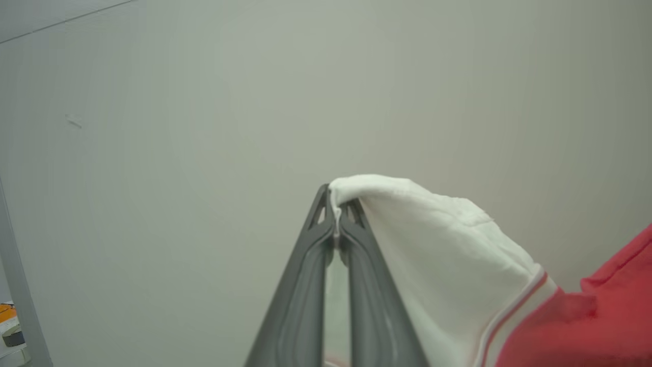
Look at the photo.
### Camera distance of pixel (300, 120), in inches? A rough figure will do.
14 inches from the camera.

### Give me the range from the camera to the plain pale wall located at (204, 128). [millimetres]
357 millimetres, roughly.

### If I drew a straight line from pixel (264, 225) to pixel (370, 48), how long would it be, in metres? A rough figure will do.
Estimated: 0.30 metres.

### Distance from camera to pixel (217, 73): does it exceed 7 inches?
Yes.

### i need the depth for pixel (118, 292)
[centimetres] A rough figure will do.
Estimated at 32 centimetres.

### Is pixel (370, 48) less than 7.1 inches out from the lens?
No.

